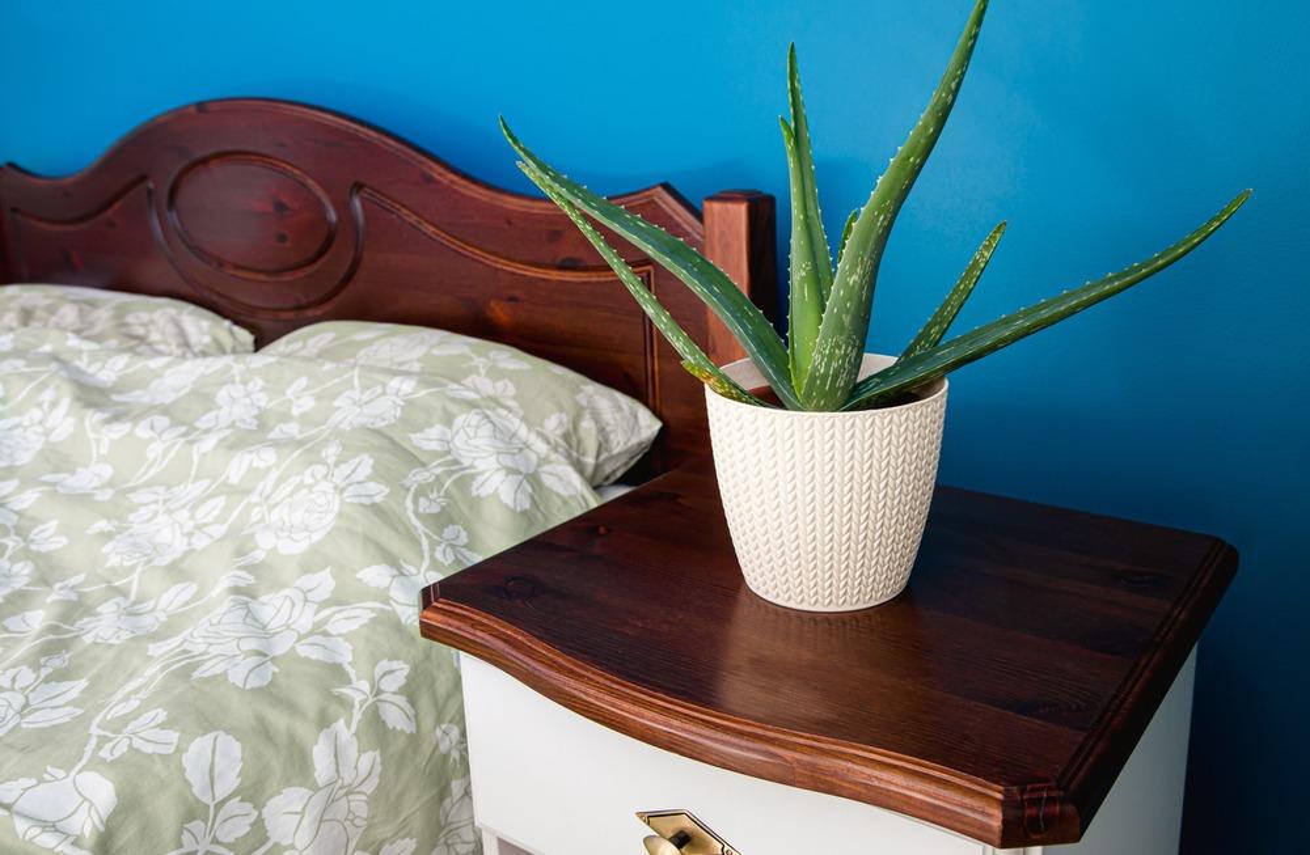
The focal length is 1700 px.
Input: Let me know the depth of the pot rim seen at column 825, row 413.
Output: 111.5 cm
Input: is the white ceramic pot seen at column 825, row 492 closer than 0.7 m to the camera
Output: nope
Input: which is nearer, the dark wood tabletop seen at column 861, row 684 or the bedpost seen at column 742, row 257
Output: the dark wood tabletop
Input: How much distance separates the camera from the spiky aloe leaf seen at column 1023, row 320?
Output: 112.0 cm
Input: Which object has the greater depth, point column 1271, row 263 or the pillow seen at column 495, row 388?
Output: the pillow seen at column 495, row 388
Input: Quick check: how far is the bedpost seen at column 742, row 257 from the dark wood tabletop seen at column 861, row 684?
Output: 53.9 cm
